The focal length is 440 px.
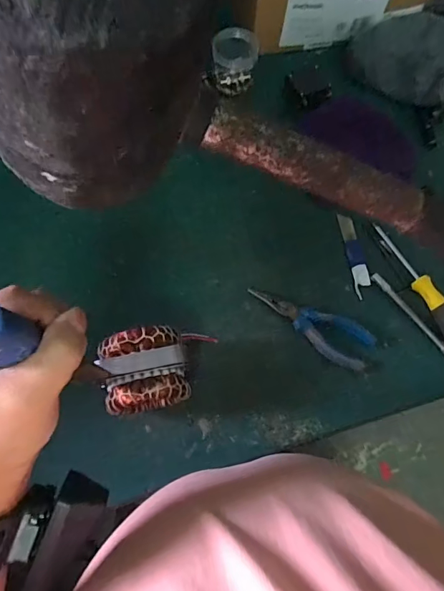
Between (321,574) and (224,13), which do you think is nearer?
(321,574)

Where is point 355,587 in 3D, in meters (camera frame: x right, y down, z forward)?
(0.066, 0.144, 0.217)

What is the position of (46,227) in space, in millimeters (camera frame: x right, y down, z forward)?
(-215, -83, 538)

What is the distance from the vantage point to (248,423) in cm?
48.6

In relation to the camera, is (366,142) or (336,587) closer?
(336,587)

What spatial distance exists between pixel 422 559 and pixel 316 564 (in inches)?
3.20

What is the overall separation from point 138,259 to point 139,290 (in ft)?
0.13

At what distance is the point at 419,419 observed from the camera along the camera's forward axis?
1309mm

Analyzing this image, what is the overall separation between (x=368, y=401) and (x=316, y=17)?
0.54 m

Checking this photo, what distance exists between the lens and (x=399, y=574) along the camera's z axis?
22.7 centimetres

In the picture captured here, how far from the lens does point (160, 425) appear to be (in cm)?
48.1

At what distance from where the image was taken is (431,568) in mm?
265

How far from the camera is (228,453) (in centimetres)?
47.0

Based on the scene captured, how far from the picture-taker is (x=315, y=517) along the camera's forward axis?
0.886 ft

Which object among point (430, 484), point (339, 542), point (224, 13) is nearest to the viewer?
point (339, 542)

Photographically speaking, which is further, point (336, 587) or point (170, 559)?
point (170, 559)

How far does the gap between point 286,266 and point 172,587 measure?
0.39 meters

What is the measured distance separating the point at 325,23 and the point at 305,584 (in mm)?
692

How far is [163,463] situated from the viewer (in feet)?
1.52

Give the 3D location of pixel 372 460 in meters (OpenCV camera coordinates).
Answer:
(0.432, 0.475, 1.266)

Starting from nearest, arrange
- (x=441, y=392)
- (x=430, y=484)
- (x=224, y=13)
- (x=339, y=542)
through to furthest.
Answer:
(x=339, y=542) < (x=441, y=392) < (x=224, y=13) < (x=430, y=484)

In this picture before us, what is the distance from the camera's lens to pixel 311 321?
0.51 metres

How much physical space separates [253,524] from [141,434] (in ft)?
0.76
